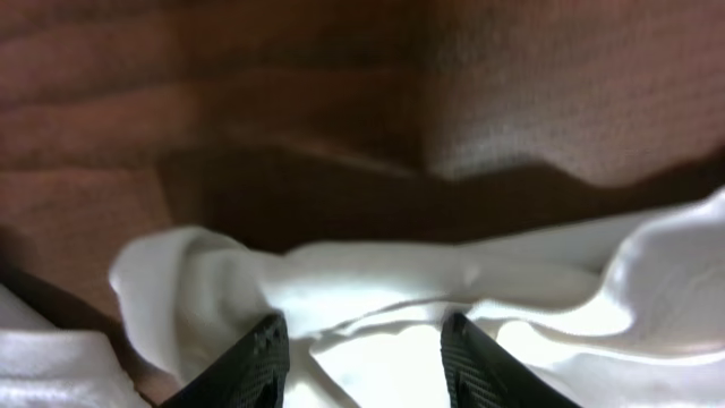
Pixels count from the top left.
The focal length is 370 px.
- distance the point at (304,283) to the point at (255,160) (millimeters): 35
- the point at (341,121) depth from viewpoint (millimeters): 90
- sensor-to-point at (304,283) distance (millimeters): 97
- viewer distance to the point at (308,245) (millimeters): 107
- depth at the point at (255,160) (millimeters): 97
